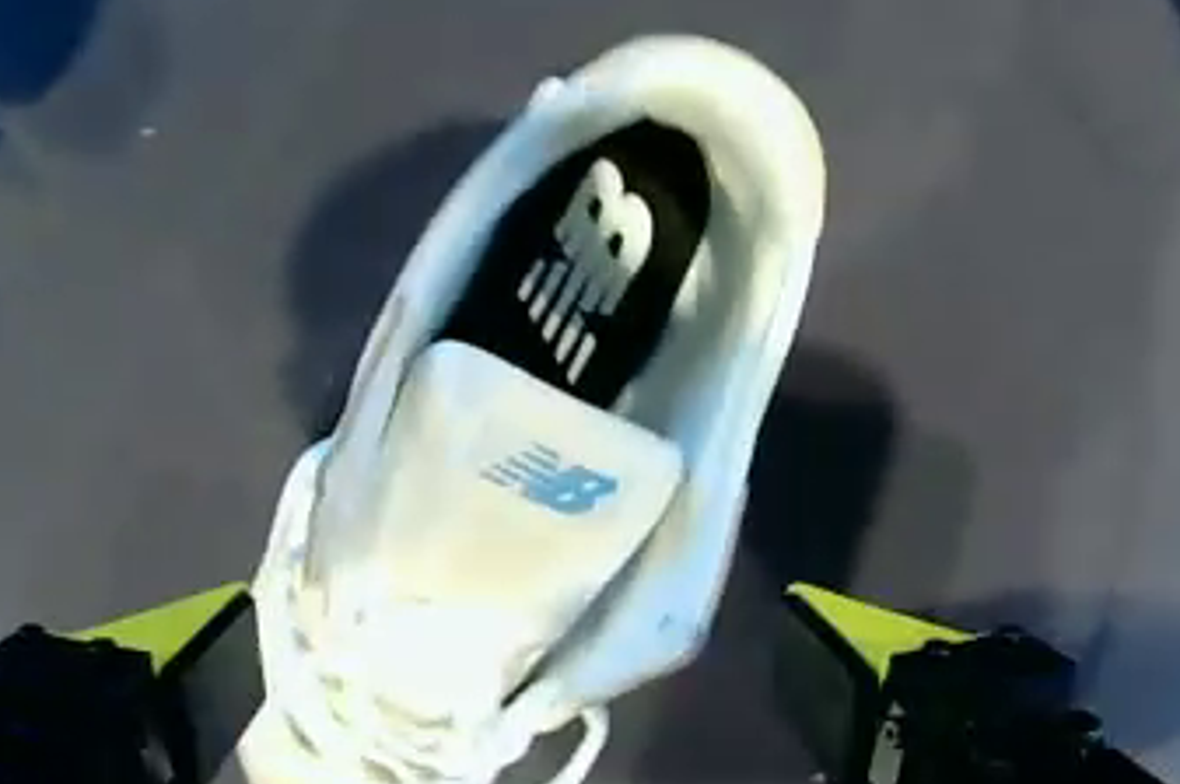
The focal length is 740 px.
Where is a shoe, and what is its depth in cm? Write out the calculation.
Location: (502, 544)
Opposite edges: (347, 399), (736, 517)
Apparent size = √((736 − 347)² + (517 − 399)²) = 407 px
Actual size ≈ 8.9 cm
Depth = focal length × actual size ÷ apparent size = 740 × 8.9 ÷ 407 = 16.2 cm
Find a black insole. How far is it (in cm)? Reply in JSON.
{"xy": [572, 292], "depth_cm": 20.8}
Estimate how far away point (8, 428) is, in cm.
25.6
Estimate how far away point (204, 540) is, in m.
0.256
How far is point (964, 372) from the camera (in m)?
0.246
